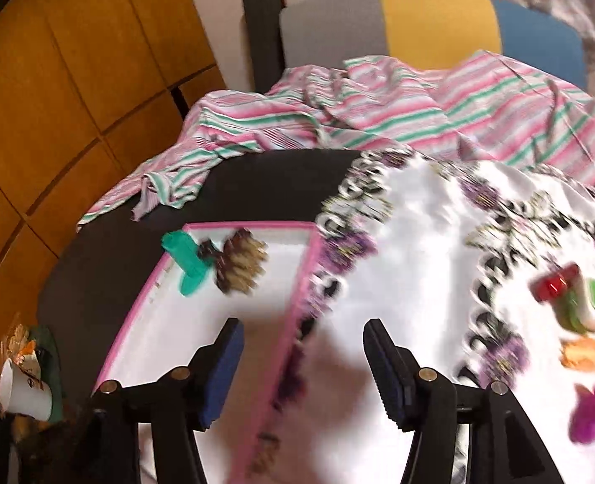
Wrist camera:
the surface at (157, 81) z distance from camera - 80 centimeters
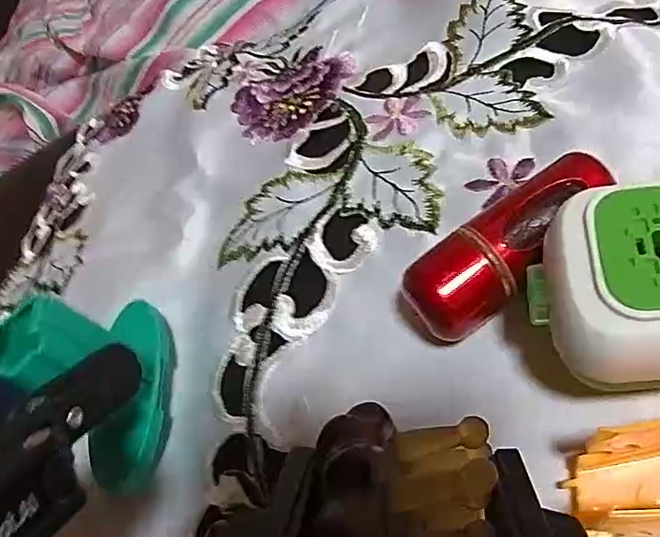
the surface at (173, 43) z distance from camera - 48 centimeters
